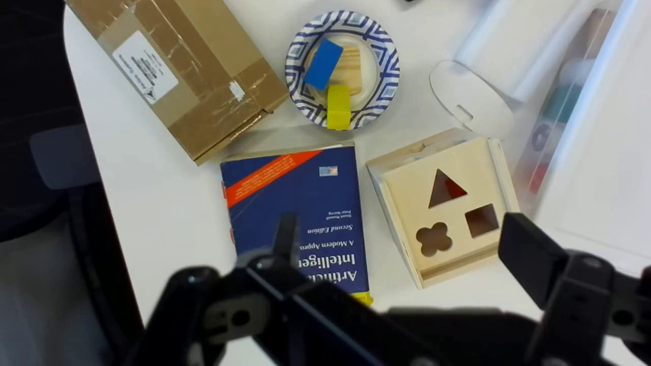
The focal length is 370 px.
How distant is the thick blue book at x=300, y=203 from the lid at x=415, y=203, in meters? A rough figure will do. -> roughly 0.17 m
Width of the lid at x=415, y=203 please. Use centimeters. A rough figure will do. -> roughly 13 cm
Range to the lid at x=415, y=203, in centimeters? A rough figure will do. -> roughly 43 cm
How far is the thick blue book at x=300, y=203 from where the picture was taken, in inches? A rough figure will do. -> roughly 20 in
